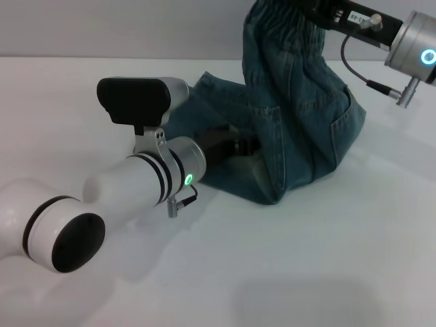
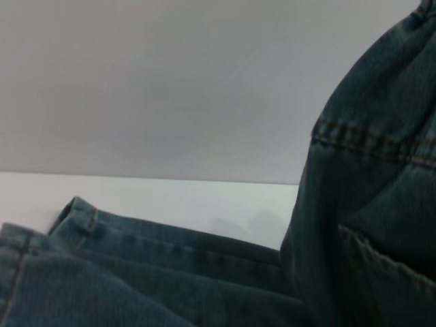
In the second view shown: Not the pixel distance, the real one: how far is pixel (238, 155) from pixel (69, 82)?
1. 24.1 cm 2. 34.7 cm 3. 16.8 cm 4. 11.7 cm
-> 3.
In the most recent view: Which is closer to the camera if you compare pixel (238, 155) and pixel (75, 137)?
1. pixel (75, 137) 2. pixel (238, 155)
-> 1.
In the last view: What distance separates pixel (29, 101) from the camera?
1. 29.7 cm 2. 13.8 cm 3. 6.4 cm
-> 1.
